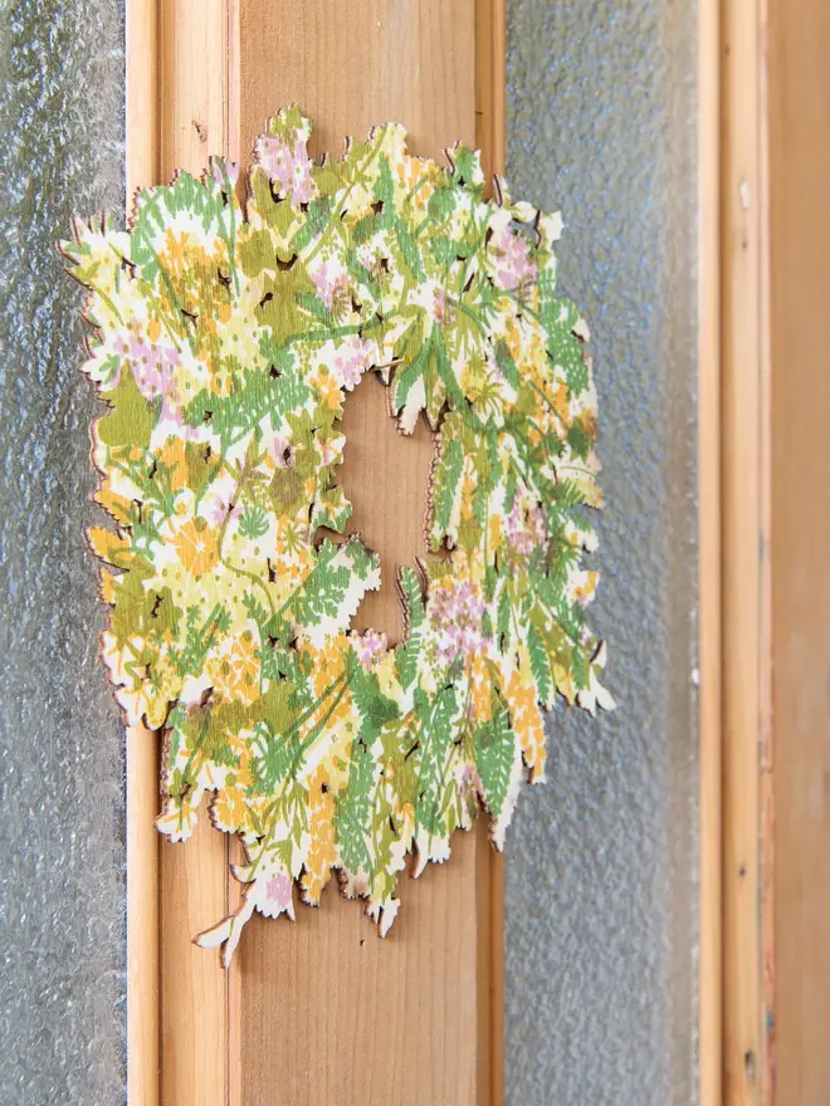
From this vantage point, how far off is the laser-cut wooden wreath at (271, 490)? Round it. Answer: 48 cm.
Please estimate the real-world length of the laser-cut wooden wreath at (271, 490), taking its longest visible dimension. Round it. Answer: 27 cm.
